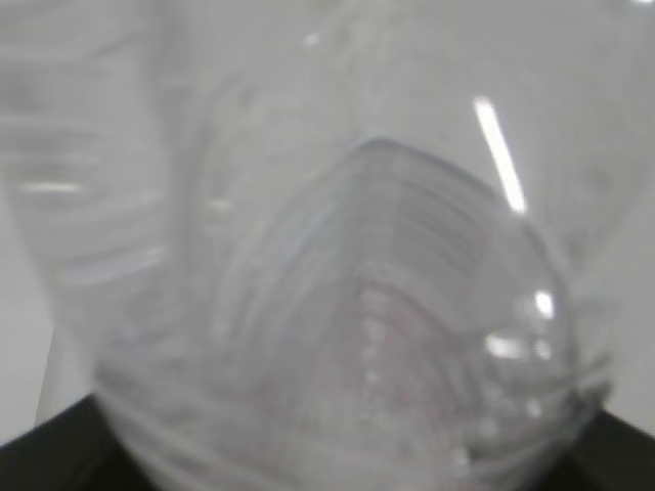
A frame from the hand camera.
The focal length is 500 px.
Query: quick q: the surface at column 40, row 322 under 36 centimeters from the cam?
A: Yes
B: No
Result: B
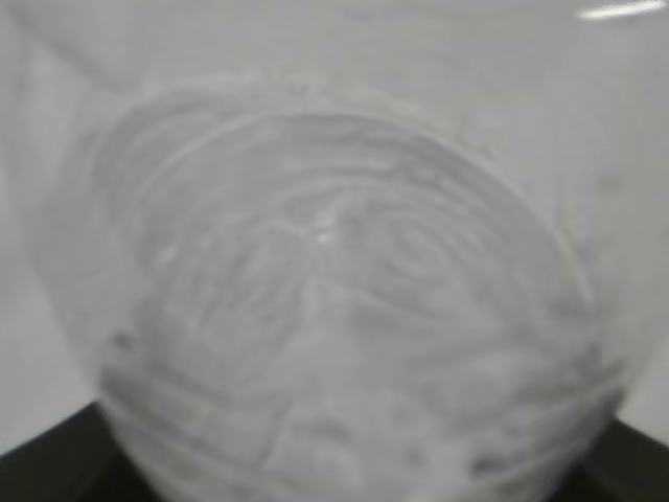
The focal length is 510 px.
Query: quick q: the surface at column 6, row 406 under 60 centimeters from the cam?
A: Yes
B: No
Result: A
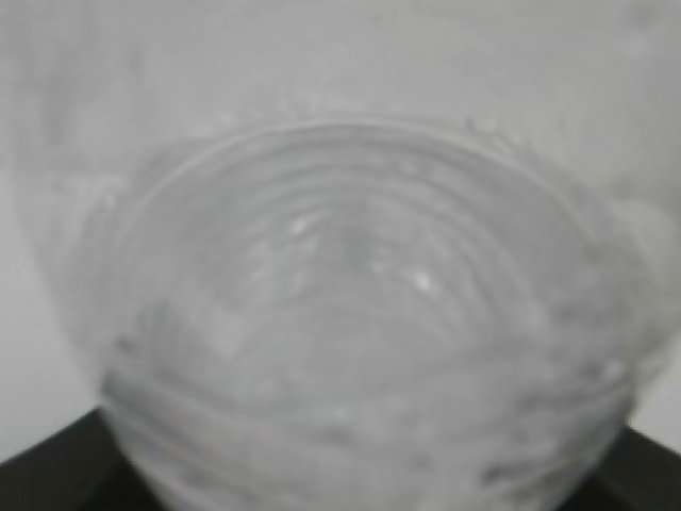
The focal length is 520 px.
Query: quick q: the surface at column 2, row 327 under 10 centimeters from the cam?
A: No
B: Yes
Result: A
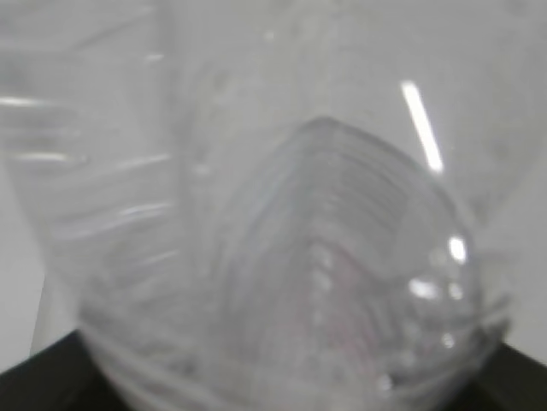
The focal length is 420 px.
Query: quick q: the surface at column 25, row 350 under 20 centimeters from the cam?
A: Yes
B: No
Result: B
